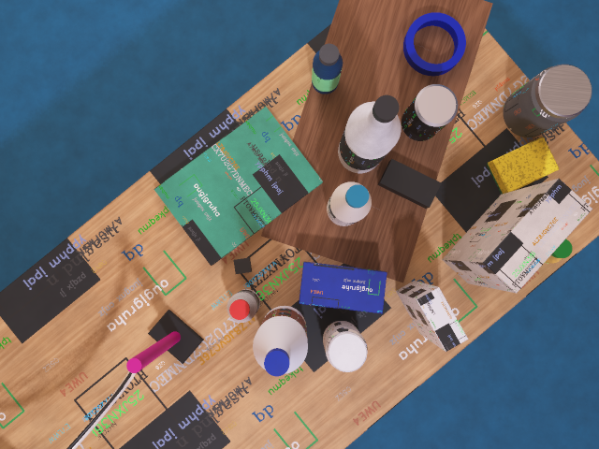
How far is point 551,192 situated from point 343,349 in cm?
36.5

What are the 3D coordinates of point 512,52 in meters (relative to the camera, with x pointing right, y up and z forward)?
(0.627, 0.506, 1.649)

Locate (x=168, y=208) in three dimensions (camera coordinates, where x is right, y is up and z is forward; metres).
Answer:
(-0.223, 0.028, 0.948)

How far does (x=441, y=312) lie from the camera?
2.575ft

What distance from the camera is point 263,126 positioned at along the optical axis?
37.58 inches

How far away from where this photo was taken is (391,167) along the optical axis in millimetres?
938

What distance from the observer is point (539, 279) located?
96.0 centimetres

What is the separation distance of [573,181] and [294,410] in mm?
621

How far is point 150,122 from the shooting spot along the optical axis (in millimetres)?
1641

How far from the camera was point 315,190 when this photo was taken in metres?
0.97

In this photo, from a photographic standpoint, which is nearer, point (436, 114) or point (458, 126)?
point (436, 114)

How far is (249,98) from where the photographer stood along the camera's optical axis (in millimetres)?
975

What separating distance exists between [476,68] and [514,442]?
44.51 inches

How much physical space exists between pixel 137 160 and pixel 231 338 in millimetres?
858

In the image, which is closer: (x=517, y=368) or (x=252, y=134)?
(x=252, y=134)

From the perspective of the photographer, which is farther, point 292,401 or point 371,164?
point 292,401

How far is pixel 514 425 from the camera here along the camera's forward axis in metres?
1.60
